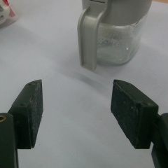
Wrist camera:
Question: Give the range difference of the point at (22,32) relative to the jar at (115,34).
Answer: 11.2cm.

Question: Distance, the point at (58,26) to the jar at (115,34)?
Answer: 15.4cm.

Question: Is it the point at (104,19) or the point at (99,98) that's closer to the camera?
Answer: The point at (104,19).

